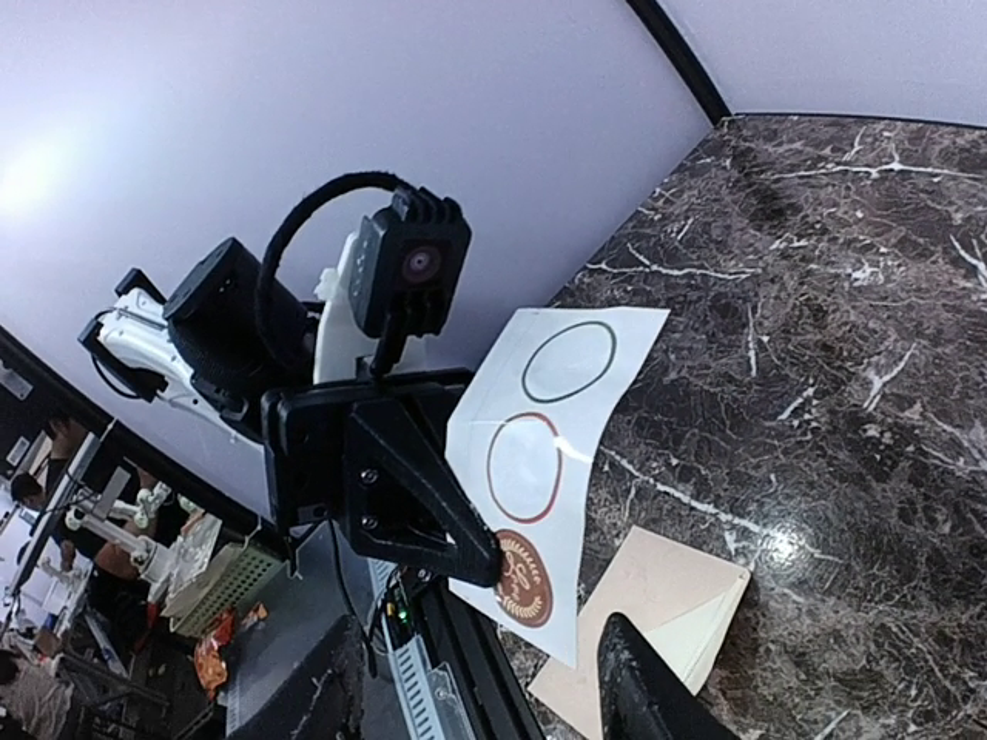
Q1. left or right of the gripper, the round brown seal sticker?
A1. right

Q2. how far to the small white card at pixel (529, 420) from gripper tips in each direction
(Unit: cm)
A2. 1.4 cm right, 0.9 cm up, 6.9 cm forward

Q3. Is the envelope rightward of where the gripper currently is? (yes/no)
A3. yes

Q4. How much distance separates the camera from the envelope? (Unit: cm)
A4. 33.9 cm

